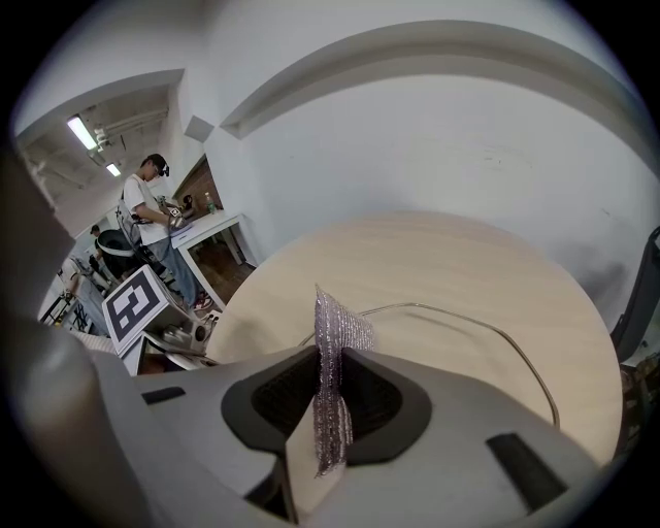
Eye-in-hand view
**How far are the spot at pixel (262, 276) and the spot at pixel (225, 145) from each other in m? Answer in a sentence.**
The segment joining the spot at pixel (262, 276) and the spot at pixel (225, 145) has a length of 1.282 m.

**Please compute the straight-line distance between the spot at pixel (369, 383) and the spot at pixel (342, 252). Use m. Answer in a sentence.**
In the real scene, the spot at pixel (369, 383) and the spot at pixel (342, 252) are separated by 0.374 m, point to point.

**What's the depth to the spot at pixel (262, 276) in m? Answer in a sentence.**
The scene depth at the spot at pixel (262, 276) is 0.385 m.

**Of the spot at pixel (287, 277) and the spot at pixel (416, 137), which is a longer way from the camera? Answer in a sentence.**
Ranking the spot at pixel (287, 277) and the spot at pixel (416, 137) by depth, the farther comes out as the spot at pixel (416, 137).

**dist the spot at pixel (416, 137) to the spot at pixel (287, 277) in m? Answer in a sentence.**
The direct distance between the spot at pixel (416, 137) and the spot at pixel (287, 277) works out to 0.723 m.

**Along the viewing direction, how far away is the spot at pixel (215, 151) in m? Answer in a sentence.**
The estimated depth of the spot at pixel (215, 151) from the camera is 0.948 m.

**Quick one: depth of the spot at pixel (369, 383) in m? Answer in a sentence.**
Looking through the camera, the spot at pixel (369, 383) is about 0.070 m away.

